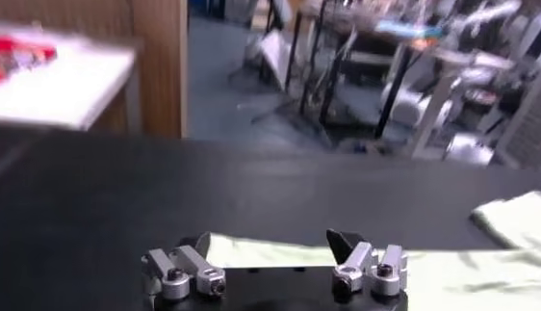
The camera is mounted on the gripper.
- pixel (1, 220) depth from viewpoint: 282 millimeters
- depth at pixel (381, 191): 426 millimeters
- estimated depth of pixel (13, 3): 967 millimeters
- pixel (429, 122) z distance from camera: 1708 millimeters
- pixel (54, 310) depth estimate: 223 millimeters
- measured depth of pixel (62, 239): 275 millimeters
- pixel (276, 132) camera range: 2319 millimeters
